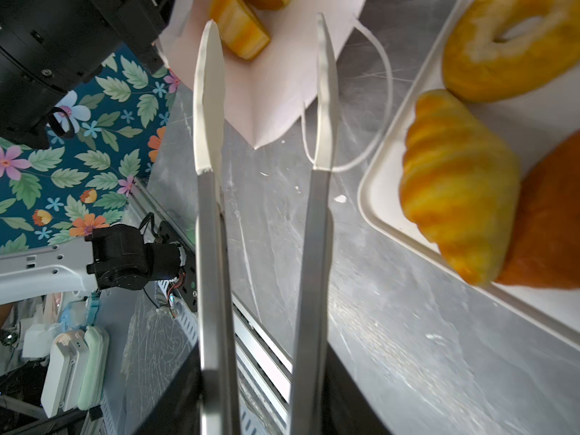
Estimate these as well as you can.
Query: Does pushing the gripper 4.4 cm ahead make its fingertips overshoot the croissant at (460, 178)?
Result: no
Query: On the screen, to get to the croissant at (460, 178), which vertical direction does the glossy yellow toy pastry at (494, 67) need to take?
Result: down
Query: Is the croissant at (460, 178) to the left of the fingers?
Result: no
